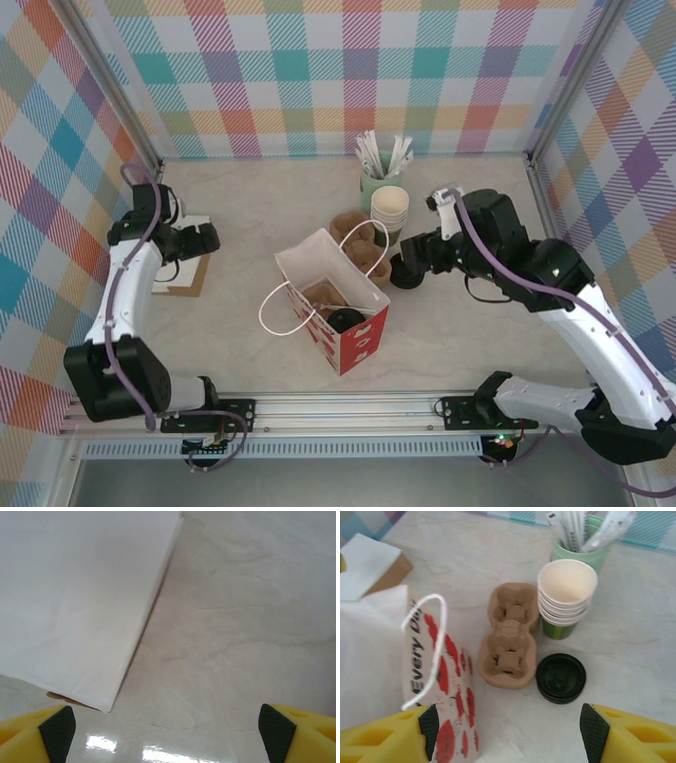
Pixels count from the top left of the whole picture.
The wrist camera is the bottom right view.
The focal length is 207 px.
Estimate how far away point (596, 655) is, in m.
0.437
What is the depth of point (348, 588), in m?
0.535
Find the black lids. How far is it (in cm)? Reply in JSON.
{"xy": [560, 678], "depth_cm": 38.8}
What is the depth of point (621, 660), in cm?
42.6
